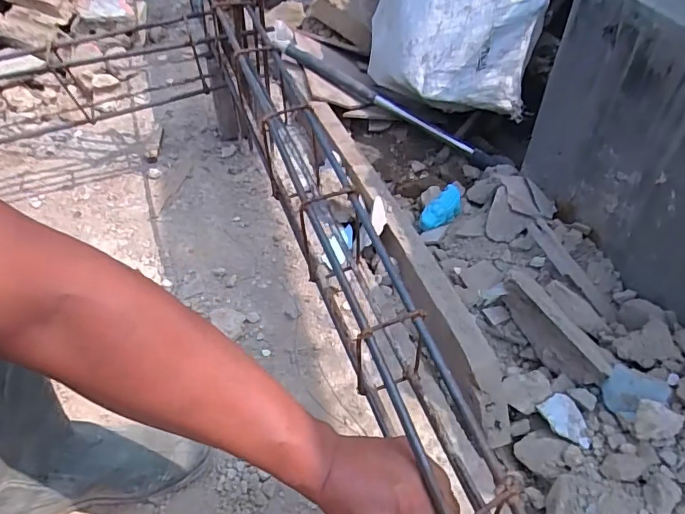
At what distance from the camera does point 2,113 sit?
109.3 cm

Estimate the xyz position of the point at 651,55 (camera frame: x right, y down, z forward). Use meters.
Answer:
(0.458, -0.299, 0.709)

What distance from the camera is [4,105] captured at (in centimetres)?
108.9

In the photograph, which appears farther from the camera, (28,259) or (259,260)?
(259,260)

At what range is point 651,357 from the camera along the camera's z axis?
28.04 inches

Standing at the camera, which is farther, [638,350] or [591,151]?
[591,151]

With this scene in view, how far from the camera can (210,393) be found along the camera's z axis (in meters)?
0.341

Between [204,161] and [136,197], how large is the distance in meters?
0.165

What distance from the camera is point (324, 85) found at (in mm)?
1192

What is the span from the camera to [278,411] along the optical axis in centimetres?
37.5

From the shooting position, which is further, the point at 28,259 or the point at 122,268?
the point at 122,268

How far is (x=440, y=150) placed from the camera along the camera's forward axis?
1.264 meters

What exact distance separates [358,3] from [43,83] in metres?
0.908

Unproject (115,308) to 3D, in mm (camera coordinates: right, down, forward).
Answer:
(-143, 32, 302)

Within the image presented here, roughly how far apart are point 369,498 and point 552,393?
473mm

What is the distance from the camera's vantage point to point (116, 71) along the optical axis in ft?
3.896

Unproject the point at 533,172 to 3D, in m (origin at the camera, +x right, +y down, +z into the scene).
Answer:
(0.413, -0.183, 1.031)

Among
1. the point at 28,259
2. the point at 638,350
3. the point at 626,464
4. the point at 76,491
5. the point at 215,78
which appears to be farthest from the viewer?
the point at 215,78

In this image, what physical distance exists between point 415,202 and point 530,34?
0.467 m

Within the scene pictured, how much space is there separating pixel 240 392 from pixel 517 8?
1119 mm

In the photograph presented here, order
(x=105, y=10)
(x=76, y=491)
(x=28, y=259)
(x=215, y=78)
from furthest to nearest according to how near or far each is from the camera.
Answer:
(x=105, y=10) → (x=215, y=78) → (x=76, y=491) → (x=28, y=259)

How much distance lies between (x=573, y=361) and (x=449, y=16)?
85.0 centimetres

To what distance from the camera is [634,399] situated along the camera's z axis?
2.240 ft
